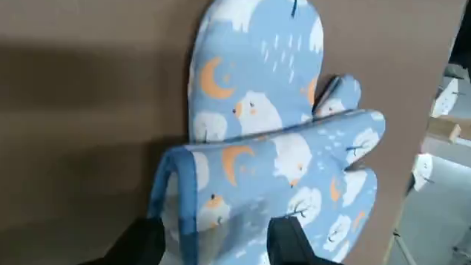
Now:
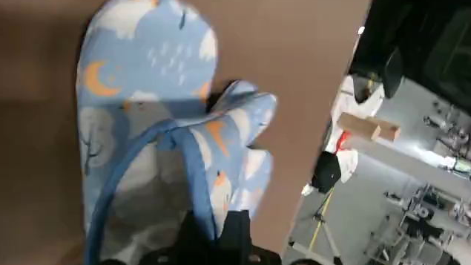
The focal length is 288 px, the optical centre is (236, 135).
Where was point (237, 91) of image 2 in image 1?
[342, 90]
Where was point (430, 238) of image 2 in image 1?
out of view
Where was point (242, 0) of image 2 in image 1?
out of view
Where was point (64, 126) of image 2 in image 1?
[173, 136]
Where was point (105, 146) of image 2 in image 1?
hidden
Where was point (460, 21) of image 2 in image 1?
out of view
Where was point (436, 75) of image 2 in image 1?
out of view
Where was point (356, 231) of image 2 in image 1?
[436, 246]
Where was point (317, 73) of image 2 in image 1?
[419, 63]
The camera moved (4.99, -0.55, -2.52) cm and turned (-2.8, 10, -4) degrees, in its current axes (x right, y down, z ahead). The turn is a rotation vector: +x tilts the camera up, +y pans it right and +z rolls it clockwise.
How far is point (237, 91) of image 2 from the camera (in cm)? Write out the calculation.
In image 1: (342, 90)
Lens distortion: small
Corrected for the turn = (342, 90) rotated by (2.8, -10, 4) degrees = (292, 83)
Parallax in x = 292 - 237 = 55 px
Pixels from centre = 292 - 236 = 56 px
Depth = (focal length * move right - pixels from centre * move ahead) / parallax = (288 * 4.99 - 56 * (-2.52)) / 55 = (1437.12 - (-141.12)) / 55 = 1578.24 / 55 = 28.7 cm
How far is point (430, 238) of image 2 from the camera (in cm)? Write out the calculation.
In image 1: out of view, so can't triangulate
Depth by eye ≈ 499.8 cm
